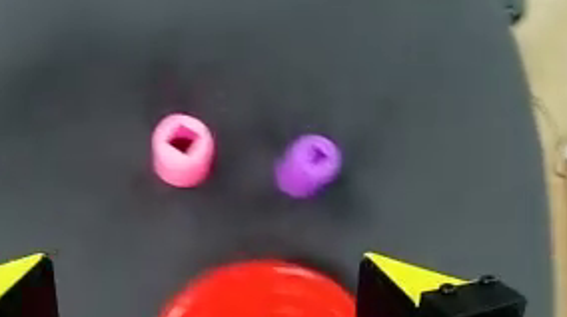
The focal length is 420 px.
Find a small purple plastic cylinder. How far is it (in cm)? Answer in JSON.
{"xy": [310, 166], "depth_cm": 27.8}
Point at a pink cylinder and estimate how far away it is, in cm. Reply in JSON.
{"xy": [180, 138], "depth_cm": 28.3}
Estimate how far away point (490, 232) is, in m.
0.319
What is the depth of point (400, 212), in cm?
32.1
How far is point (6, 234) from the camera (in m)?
0.286
